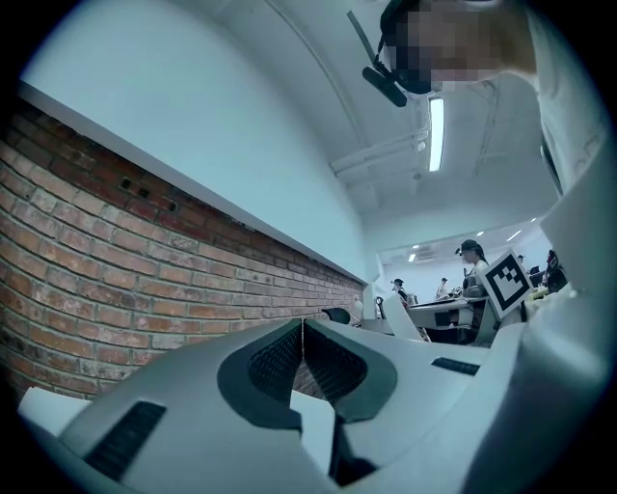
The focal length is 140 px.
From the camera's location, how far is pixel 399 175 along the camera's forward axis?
236.0 cm

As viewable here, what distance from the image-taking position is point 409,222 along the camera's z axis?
2969mm

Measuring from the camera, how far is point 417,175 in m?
2.16

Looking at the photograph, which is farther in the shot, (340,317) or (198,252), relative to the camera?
(340,317)

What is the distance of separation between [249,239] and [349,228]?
1767 mm

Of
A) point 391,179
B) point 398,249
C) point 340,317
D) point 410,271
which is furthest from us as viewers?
point 410,271

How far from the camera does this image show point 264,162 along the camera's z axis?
746mm

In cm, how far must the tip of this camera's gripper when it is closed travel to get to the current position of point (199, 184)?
57.4

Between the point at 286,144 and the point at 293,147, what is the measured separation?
10.1 centimetres

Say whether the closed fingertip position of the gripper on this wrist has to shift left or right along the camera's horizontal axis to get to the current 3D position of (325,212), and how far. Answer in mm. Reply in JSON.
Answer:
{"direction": "right", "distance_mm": 161}

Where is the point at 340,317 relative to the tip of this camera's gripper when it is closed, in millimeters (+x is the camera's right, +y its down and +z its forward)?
(252, 519, 974)

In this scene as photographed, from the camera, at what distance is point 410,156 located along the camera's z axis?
2.02 meters

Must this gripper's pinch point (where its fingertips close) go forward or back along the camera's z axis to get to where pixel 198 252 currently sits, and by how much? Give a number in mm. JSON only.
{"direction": "forward", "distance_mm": 395}

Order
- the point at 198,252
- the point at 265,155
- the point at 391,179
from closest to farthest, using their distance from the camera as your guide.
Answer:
1. the point at 198,252
2. the point at 265,155
3. the point at 391,179

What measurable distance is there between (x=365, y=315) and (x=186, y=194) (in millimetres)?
3390

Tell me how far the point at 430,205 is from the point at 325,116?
301.6cm

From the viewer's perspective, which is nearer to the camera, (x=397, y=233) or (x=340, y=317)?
(x=340, y=317)

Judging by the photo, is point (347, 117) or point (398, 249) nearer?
point (347, 117)

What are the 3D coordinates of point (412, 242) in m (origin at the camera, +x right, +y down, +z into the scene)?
(2.300, -0.090, 2.827)

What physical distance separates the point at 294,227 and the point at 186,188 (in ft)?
1.97

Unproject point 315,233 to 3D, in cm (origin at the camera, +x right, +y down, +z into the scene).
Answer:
(5.7, -10.0, 112.6)

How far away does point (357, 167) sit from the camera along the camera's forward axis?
196.9cm

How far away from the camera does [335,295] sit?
1.65 m

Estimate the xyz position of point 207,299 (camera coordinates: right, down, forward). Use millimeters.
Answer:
(-405, 213, 499)

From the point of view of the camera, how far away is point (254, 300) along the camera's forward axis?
27.48 inches

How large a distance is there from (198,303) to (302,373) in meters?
0.87

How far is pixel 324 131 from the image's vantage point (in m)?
1.81
